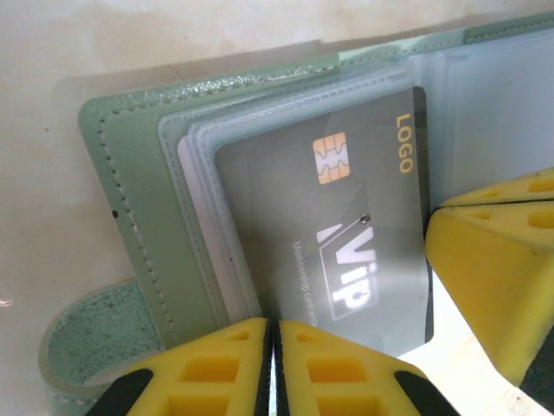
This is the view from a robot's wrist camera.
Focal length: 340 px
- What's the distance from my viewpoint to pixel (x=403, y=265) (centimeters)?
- 9.9 centimeters
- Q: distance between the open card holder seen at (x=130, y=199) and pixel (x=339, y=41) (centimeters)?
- 6.2 centimeters
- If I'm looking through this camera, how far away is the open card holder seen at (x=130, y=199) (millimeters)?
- 71 millimeters
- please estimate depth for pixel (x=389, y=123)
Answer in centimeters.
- 8.3 centimeters
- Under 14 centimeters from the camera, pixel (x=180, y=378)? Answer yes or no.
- Yes
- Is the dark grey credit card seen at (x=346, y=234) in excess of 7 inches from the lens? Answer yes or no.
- No
